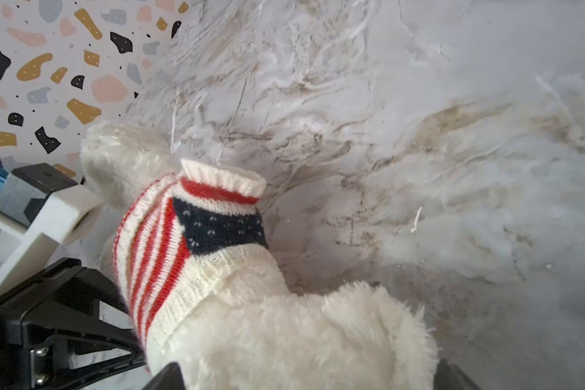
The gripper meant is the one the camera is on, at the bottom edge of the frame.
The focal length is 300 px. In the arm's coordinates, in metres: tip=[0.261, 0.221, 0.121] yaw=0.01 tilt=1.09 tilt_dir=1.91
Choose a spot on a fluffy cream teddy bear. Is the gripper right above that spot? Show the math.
Fluffy cream teddy bear: at (308, 374)
Where the gripper would land: (331, 377)
Error right in the picture ≈ -0.007 m
Error up in the picture ≈ 0.001 m
Picture right, in the arm's axes = (cos(yaw), sin(yaw)) = (cos(0.01), sin(0.01)) = (1.000, 0.010)
Picture up, in the arm's axes = (-sin(yaw), cos(yaw)) = (-0.010, 1.000)
Move = error right * picture right + error up * picture up = -0.007 * (1.000, 0.010) + 0.001 * (-0.010, 1.000) = (-0.007, 0.001) m
Target = tip + move = (0.261, 0.221) + (-0.007, 0.001) = (0.254, 0.222) m
Length of the move = sqrt((-0.007)^2 + 0.001^2) = 0.007 m
Lined up (within 0.02 m)? 0.007 < 0.02, so yes
